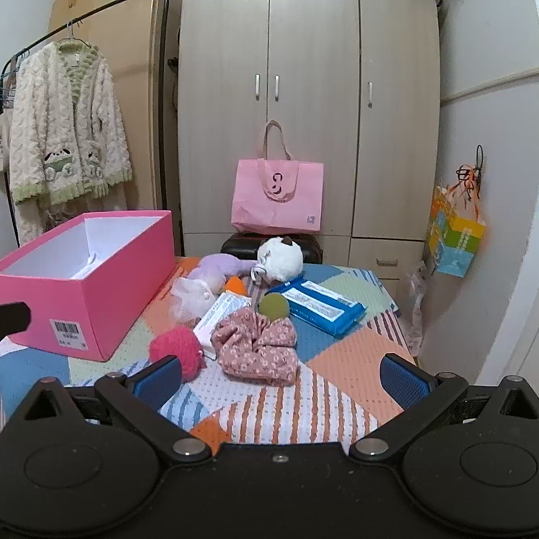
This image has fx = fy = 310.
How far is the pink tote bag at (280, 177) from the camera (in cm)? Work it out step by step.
Physical span: about 31.3 cm
Endpoints: (236, 174), (323, 181)
Span in pixels = sqrt((323 - 236)^2 + (181 - 174)^2) = 87 px
Distance from the camera = focal length * physical span / span in pixels = 310 * 31.3 / 87 = 111.5 cm
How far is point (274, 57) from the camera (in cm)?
91.8
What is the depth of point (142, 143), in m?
1.16
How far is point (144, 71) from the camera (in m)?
1.00
